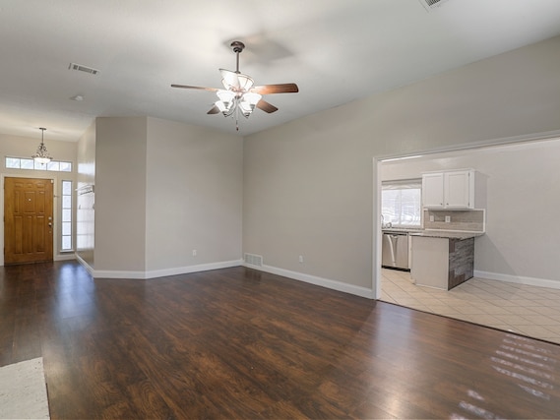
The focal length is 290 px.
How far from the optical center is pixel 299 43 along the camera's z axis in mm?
3012

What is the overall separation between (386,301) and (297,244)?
1.92m

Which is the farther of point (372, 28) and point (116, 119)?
point (116, 119)

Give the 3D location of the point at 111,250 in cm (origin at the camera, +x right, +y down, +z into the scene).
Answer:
(-316, 76, 552)

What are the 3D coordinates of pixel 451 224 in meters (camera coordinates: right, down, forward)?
(3.76, 0.33, 6.35)

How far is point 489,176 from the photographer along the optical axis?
5822 millimetres

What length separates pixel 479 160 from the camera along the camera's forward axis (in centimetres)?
591

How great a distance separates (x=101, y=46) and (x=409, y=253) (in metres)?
6.29

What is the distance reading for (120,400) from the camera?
2.05 m

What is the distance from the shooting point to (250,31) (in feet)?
9.24

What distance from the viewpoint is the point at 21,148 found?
704 cm

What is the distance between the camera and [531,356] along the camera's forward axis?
2650mm

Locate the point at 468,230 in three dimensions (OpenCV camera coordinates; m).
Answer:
(3.96, 0.43, 6.04)

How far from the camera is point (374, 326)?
3359 mm

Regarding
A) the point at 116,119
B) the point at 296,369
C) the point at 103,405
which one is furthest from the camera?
the point at 116,119

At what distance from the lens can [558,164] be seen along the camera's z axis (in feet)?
16.7

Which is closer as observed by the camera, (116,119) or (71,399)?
(71,399)

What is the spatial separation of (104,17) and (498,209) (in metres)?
6.86

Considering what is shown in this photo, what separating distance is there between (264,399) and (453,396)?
4.47ft

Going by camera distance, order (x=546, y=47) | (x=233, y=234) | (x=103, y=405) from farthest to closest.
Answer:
(x=233, y=234) → (x=546, y=47) → (x=103, y=405)

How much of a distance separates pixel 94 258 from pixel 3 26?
12.9 feet

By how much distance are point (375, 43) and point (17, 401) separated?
14.0 ft
